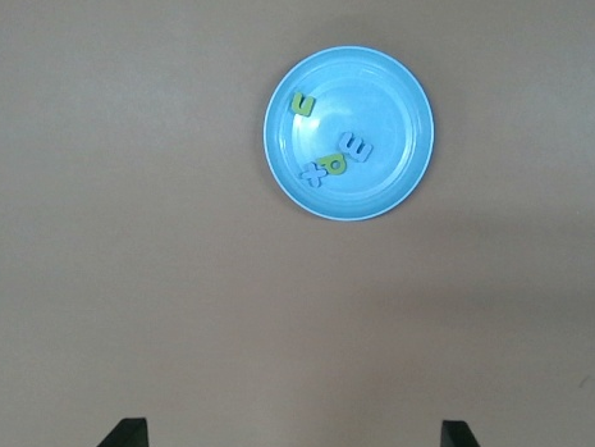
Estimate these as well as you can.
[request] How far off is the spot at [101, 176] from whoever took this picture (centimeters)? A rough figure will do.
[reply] 64 centimeters
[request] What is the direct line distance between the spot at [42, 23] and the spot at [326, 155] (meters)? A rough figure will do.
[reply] 0.37 meters
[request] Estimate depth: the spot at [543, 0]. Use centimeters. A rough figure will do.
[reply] 58 centimeters
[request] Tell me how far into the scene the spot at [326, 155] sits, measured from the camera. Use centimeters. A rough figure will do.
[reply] 61 centimeters
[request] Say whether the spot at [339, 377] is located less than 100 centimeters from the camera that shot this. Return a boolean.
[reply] True
